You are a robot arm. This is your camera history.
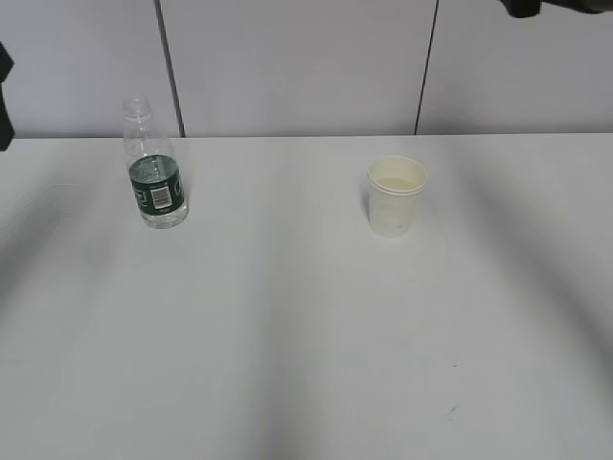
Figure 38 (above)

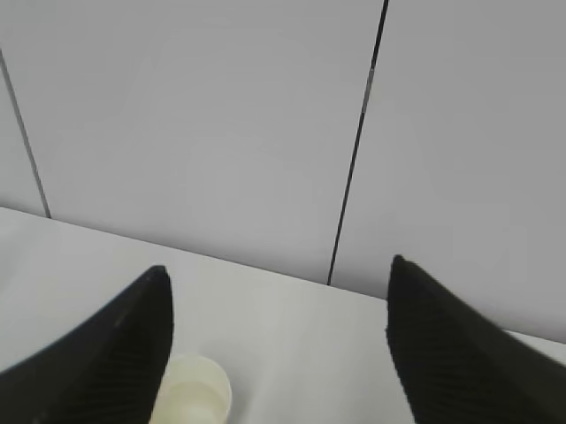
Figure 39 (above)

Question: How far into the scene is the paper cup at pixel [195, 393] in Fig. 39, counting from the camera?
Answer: Maybe 40.2 cm.

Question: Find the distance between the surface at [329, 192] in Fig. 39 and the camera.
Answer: Estimated at 48.4 cm.

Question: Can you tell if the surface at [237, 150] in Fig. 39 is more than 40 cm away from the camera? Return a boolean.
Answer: true

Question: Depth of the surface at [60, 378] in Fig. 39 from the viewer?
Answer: Somewhere near 7.0 cm.

